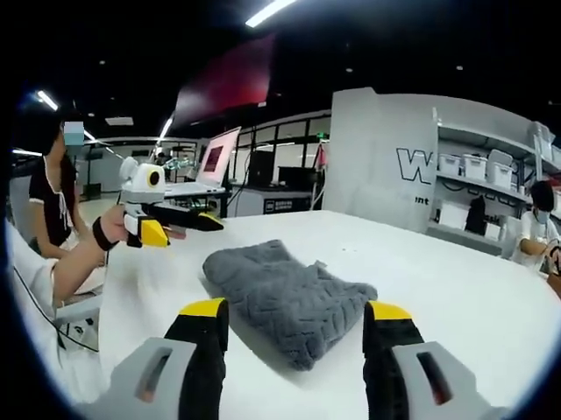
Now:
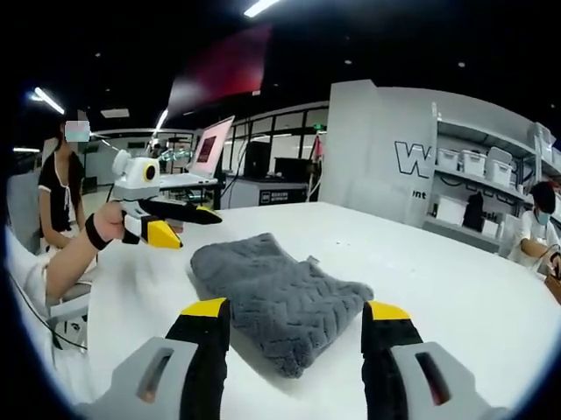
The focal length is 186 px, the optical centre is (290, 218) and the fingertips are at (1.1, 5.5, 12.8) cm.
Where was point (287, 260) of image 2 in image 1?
[297, 264]
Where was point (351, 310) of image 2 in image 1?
[358, 307]
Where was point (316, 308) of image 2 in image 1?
[325, 306]
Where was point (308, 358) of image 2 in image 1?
[320, 350]
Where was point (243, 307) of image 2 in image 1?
[258, 307]
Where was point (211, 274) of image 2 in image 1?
[227, 277]
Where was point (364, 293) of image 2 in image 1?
[370, 293]
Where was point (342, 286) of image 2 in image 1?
[348, 287]
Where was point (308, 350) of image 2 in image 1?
[319, 343]
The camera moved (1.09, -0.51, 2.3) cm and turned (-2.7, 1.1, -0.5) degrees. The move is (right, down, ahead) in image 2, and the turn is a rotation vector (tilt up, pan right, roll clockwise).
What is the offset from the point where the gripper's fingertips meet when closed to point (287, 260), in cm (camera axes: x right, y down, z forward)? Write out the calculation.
In image 1: (297, 264)
Lens distortion: small
With the camera's turn undone = (297, 264) rotated by (2.7, -1.1, 0.5) degrees = (293, 255)
Shift in x = 293 - 287 = 6 px, too small to triangulate
Depth by eye ≈ 35.6 cm
Right of the camera ≈ -0.6 cm
Down from the camera ≈ 8.3 cm
From the fingertips = (right, down, depth) - fingertips = (-0.6, 8.3, 35.6) - (1.1, 5.5, 12.8) = (-1.7, 2.8, 22.8) cm
Between the fingers? no
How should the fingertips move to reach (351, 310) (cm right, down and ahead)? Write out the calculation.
In image 1: (358, 307)
Lens distortion: too large to triangulate
Depth by eye ≈ 22.9 cm
Right of the camera ≈ 8.6 cm
Down from the camera ≈ 13.0 cm
From the fingertips = (right, down, depth) - fingertips = (8.6, 13.0, 22.9) - (1.1, 5.5, 12.8) = (7.5, 7.5, 10.1) cm
Between the fingers? no
